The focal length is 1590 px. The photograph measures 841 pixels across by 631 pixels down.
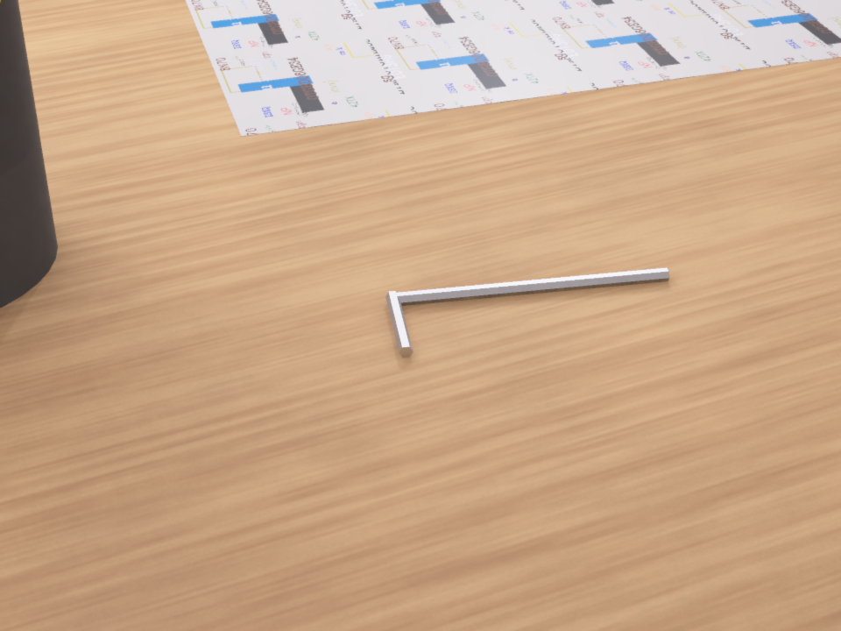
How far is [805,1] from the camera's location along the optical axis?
2.205 ft

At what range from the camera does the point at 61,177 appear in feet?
1.787

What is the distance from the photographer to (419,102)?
591 millimetres

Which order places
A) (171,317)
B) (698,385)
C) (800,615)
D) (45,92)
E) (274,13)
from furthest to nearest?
(274,13) → (45,92) → (171,317) → (698,385) → (800,615)

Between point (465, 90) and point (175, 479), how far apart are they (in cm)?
25.2

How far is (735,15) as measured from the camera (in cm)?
66.0

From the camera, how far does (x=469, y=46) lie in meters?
0.637

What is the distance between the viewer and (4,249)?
0.465 m

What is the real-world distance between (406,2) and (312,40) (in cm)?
5.7

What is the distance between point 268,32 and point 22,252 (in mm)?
216

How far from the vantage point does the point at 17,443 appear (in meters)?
0.411

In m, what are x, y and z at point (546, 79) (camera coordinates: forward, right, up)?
(0.607, 0.048, 0.090)

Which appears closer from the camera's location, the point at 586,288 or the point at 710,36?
the point at 586,288

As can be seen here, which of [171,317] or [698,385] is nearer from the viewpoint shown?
[698,385]

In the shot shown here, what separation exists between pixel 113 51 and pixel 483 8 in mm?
156

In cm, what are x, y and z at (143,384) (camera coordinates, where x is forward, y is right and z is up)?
(43.3, -7.6, -1.9)

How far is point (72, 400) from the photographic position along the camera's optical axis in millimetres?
427

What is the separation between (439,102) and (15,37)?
0.184 metres

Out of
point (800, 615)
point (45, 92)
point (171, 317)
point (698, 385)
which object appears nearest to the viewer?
point (800, 615)

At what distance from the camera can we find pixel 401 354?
1.446 ft

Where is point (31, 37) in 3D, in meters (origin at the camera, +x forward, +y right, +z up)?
(0.659, -0.162, 0.115)

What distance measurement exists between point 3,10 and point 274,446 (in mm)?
147

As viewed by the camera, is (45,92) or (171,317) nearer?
(171,317)
